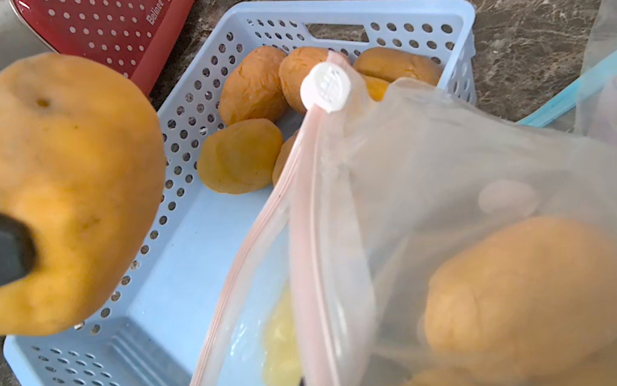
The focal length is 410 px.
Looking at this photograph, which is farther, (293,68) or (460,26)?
(293,68)

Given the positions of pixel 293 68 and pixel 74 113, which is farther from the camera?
pixel 293 68

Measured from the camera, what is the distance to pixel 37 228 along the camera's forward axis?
0.12 m

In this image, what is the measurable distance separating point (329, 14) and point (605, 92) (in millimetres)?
210

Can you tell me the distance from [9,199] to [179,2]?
54.1 cm

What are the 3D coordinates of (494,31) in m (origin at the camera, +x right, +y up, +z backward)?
(0.163, 0.132, -0.338)

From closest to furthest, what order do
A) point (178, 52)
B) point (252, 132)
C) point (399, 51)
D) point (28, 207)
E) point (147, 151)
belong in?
point (28, 207), point (147, 151), point (399, 51), point (252, 132), point (178, 52)

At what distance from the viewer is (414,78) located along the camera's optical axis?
27.0 cm

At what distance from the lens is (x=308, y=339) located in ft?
0.27

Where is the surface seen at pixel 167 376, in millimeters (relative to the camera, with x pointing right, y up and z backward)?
(-113, -136, -345)

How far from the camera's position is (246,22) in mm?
403

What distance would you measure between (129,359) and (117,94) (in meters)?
0.30

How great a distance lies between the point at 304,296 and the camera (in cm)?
8.6

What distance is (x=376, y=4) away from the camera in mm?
300

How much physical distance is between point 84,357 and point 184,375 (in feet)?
0.27

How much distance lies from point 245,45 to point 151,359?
28.8cm

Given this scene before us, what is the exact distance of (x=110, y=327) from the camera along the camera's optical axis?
1.272ft

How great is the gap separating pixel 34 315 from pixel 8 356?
235 millimetres

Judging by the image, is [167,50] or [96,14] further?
[167,50]

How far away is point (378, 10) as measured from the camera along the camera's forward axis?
297mm

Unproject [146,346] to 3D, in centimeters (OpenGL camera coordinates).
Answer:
(-13.9, -12.2, -36.8)

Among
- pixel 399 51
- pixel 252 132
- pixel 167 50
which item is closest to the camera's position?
pixel 399 51

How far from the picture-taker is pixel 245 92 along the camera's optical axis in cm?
38.0
